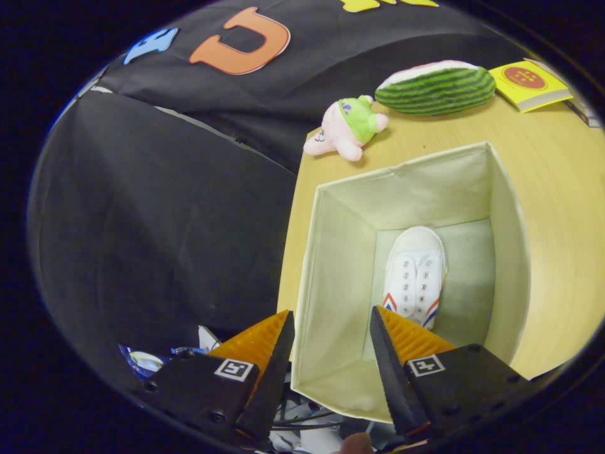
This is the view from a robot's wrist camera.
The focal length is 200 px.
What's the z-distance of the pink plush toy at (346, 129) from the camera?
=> That's 40.0 cm.
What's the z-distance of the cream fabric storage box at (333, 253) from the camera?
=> That's 23.9 cm.
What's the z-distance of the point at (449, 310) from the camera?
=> That's 20.5 cm.
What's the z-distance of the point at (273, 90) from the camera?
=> That's 52.2 cm.
